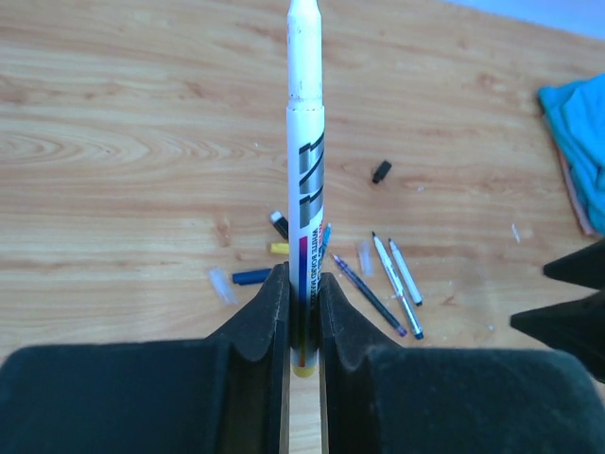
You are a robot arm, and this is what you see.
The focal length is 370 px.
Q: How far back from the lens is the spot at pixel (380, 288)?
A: Around 43.2 cm
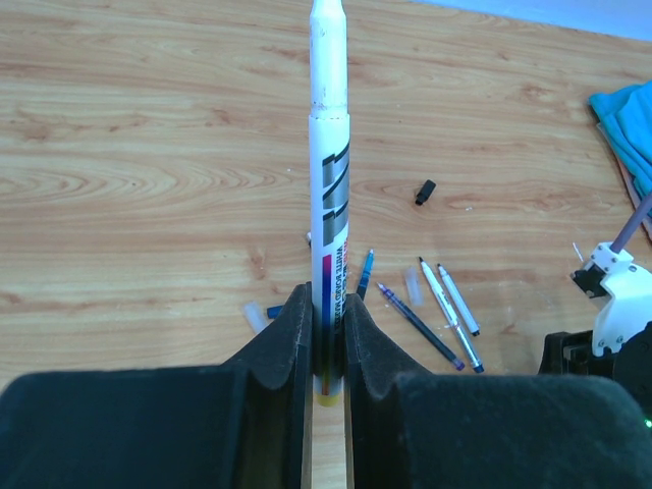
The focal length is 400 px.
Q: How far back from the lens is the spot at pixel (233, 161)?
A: Around 43.4 cm
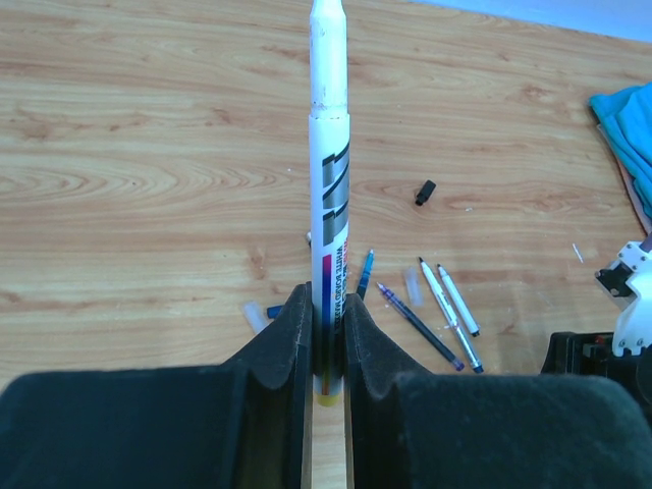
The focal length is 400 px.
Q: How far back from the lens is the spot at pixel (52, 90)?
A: Around 41.3 cm
